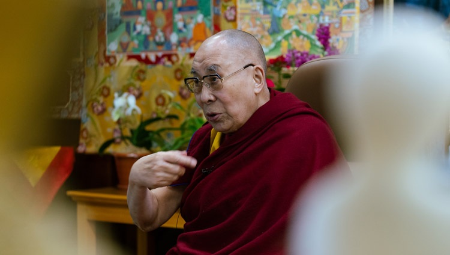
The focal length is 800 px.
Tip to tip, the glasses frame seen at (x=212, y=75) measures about 0.16 m.
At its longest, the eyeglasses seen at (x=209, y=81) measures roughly 0.16 m.
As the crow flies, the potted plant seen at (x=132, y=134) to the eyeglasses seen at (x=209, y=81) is 0.97 m.
